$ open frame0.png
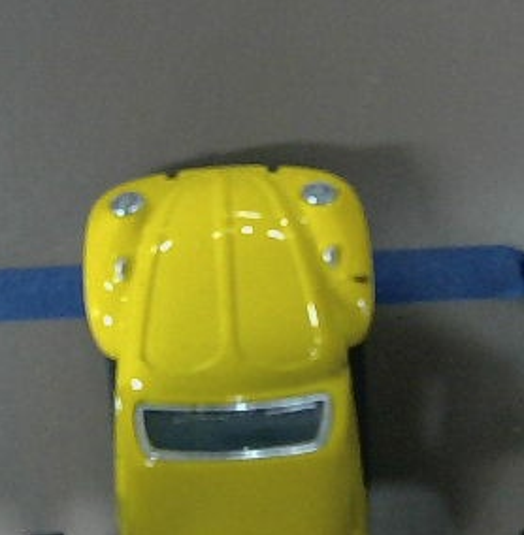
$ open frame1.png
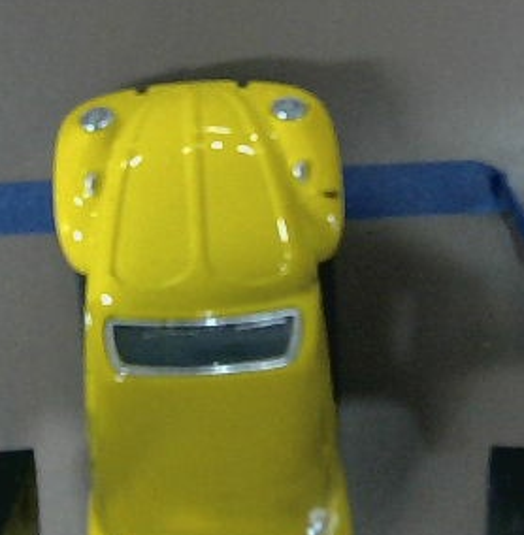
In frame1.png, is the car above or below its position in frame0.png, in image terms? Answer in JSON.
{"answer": "above"}

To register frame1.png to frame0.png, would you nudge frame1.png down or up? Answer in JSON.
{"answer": "down"}

